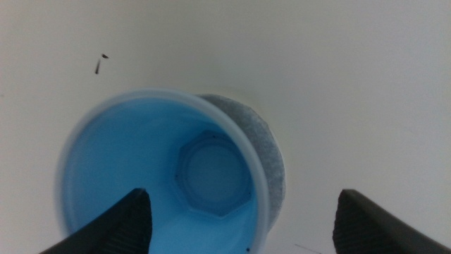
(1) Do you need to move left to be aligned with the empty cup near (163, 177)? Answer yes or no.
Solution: Yes.
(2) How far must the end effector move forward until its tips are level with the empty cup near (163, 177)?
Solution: 5.1cm.
